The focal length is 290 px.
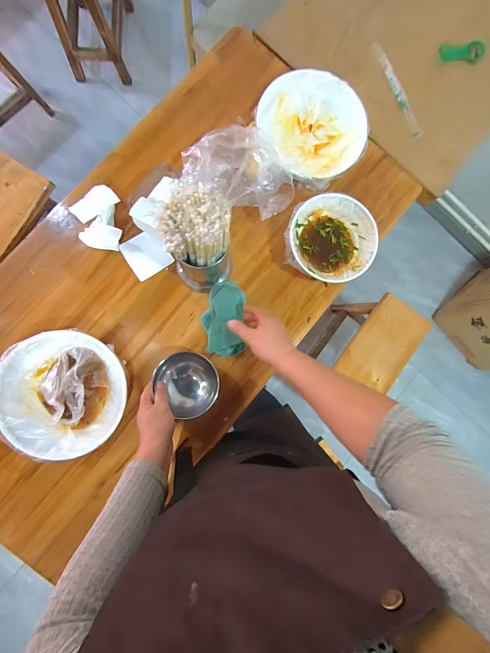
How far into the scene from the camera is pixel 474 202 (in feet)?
4.736

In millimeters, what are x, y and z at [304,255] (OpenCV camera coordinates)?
(132, -158, 650)

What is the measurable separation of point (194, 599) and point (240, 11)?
1.520 metres

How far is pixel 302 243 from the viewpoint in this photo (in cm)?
65.2

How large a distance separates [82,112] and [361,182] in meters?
1.422

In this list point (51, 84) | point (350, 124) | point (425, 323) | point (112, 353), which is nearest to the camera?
point (112, 353)

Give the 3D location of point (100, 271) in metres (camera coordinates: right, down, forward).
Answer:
(-0.314, -0.119, 0.639)

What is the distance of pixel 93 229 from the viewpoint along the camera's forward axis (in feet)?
2.041

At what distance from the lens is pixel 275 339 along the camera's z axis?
504 millimetres

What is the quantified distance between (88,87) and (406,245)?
1.673m

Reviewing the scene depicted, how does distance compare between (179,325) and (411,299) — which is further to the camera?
(411,299)

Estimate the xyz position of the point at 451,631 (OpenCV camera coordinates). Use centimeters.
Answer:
(10.0, 14.8, 14.2)

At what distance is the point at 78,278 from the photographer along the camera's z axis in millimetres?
636

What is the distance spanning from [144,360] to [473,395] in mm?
1683

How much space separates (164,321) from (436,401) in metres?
1.502

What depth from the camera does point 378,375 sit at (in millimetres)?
987

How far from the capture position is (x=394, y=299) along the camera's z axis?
989 mm

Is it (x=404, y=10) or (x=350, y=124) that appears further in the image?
(x=404, y=10)

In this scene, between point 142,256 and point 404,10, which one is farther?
point 404,10

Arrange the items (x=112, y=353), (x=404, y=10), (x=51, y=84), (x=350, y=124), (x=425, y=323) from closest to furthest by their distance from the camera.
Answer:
(x=112, y=353) → (x=350, y=124) → (x=404, y=10) → (x=425, y=323) → (x=51, y=84)

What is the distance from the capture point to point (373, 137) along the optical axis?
737 millimetres

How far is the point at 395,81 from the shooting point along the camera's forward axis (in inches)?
28.32

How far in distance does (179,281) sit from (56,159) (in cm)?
114.5
